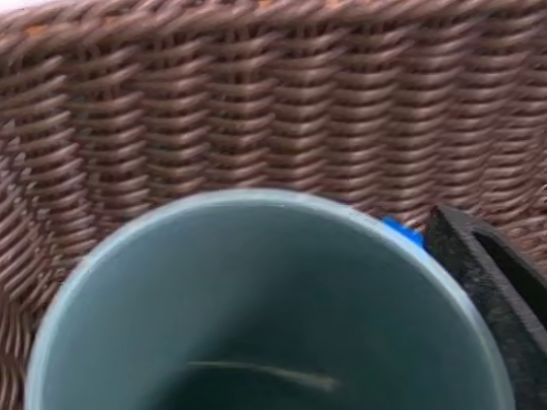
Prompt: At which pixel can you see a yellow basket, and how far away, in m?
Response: yellow basket not found

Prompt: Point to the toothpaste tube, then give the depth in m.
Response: toothpaste tube not visible

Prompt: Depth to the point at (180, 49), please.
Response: about 0.178m

